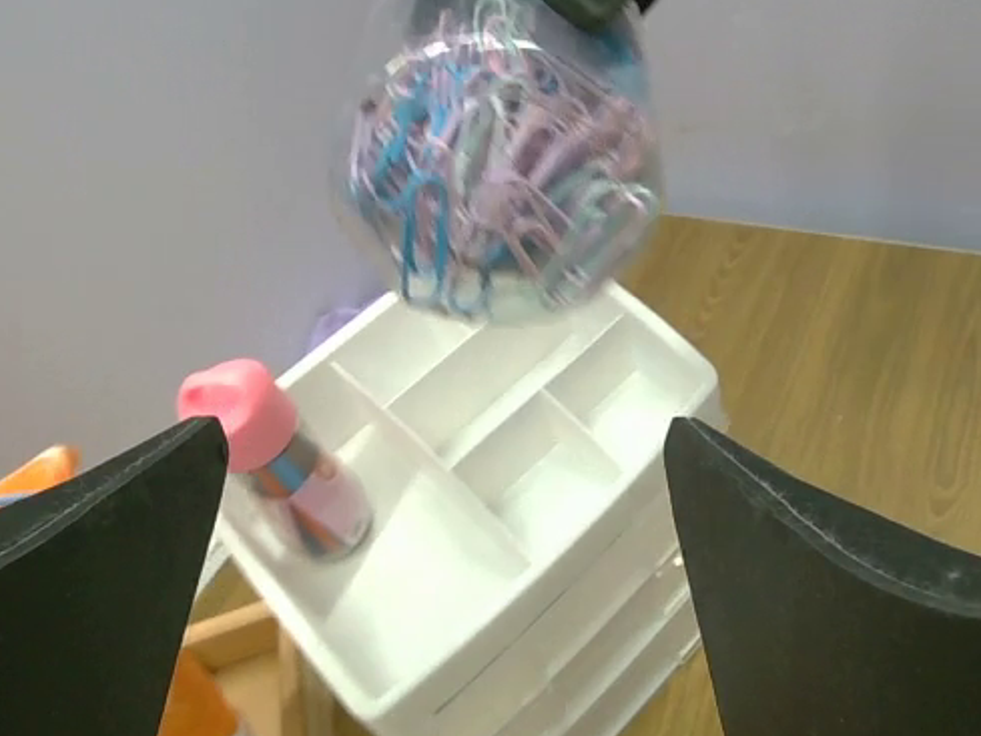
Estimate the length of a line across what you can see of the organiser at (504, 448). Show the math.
Actual span ≈ 23.2 cm
Opposite edges: (317, 669), (641, 305)
Span in the image = √((641 - 317)² + (669 - 305)²) = 487 px
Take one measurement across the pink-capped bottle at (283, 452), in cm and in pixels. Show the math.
Actual span ≈ 3.3 cm
Opposite edges: (248, 483), (306, 433)
Span in the image = √((306 - 248)² + (483 - 433)²) = 77 px
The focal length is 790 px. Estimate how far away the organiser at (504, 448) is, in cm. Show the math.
Depth = focal length · actual span / span in the image = 790 · 23.2 / 487 = 37.6 cm
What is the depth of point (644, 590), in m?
0.438
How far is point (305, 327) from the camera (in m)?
0.780
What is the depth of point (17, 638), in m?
0.085
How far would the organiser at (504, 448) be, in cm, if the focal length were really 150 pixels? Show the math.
Depth = focal length · actual span / span in the image = 150 · 23.2 / 487 = 7.1 cm
